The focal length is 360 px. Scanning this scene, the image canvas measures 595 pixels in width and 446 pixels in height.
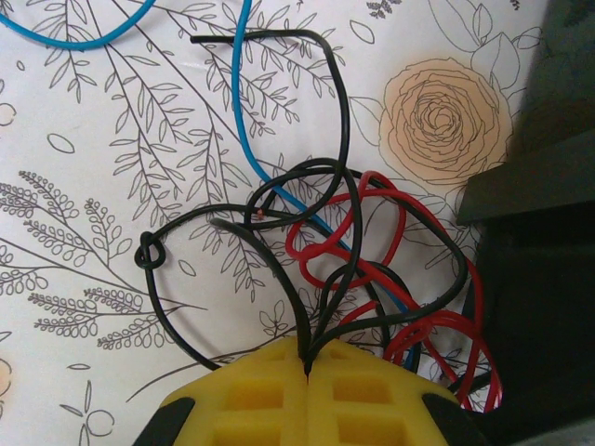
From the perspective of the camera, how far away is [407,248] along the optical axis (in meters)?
0.102

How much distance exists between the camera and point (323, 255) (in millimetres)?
99

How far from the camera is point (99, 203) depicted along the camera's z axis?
95 millimetres

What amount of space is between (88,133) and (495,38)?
12.3 centimetres

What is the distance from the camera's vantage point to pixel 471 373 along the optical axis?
97 mm

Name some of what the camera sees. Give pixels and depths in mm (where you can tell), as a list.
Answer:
- black plastic bin (548, 307): 74 mm
- tangled red-and-black cables (353, 269)

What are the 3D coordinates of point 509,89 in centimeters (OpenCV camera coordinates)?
(6.3, -4.1, 10.9)

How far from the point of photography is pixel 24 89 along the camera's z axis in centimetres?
9.6

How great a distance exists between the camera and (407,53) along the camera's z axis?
0.352ft

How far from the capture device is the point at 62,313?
92 mm

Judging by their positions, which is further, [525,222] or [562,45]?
[562,45]

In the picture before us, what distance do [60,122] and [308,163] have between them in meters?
0.067

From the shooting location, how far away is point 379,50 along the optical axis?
0.107 metres

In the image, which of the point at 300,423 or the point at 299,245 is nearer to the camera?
the point at 300,423

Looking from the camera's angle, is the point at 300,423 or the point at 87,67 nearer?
the point at 300,423

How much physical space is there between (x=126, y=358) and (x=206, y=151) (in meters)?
0.058

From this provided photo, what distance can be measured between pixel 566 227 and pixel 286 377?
63mm

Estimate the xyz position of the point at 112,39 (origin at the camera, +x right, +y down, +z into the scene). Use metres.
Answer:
(-0.052, -0.051, 0.099)
